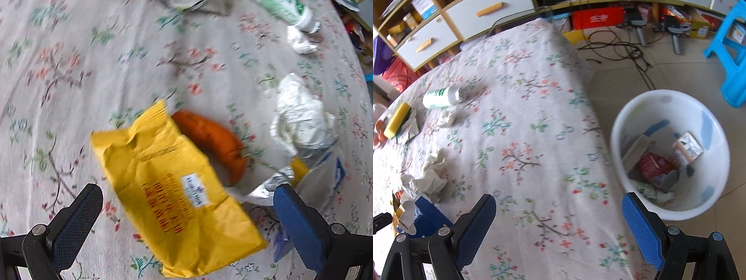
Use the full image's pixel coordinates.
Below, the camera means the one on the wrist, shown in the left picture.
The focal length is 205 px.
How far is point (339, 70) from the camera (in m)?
0.26
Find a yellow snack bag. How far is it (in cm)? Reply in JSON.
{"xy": [175, 195], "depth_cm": 12.1}
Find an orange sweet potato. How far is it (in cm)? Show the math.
Location: (212, 139)
Edges: (188, 110), (244, 173)
Size in the image = √((244 - 188)² + (173 - 110)²) = 84 px
Actual size ≈ 6.6 cm
Depth = focal length · actual size / size in the image = 205 · 6.6 / 84 = 16.1 cm
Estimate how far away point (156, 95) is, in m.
0.16
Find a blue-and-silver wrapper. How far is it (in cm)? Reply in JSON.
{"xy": [326, 175], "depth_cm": 13.5}
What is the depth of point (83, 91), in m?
0.14
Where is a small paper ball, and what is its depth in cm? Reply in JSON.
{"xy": [299, 40], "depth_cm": 21.5}
